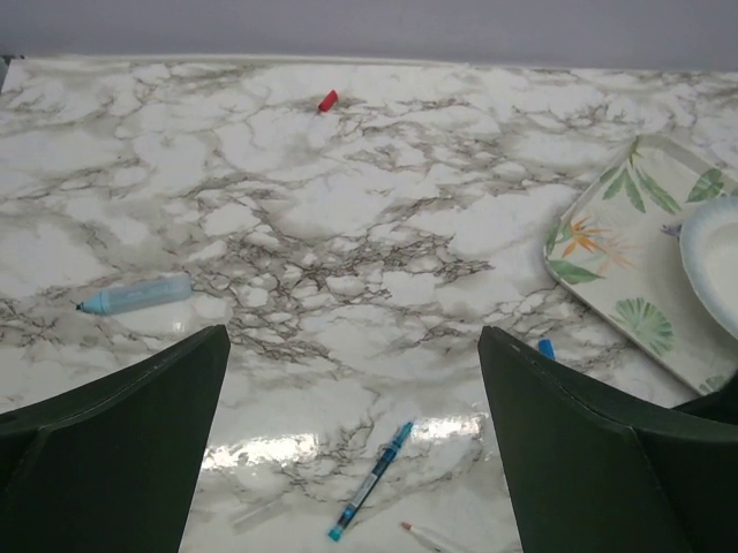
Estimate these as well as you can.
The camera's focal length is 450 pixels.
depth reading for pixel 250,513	368 millimetres
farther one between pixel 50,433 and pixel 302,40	Pixel 302,40
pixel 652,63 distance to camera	697 millimetres
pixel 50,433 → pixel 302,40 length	641 millimetres
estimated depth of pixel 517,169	570 millimetres
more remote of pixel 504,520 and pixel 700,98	Pixel 700,98
